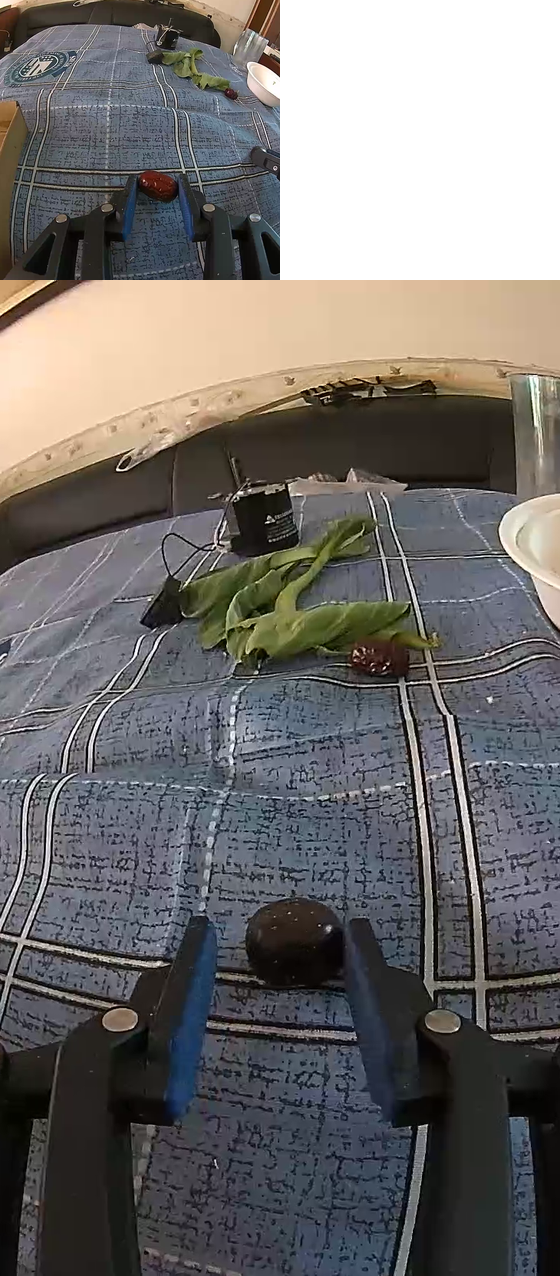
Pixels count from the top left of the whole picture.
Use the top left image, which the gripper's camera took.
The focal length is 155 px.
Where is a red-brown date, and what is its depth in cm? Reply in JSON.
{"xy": [158, 186], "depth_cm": 11.3}
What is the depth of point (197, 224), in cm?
6.8
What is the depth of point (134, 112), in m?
0.155
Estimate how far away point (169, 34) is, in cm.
32.6
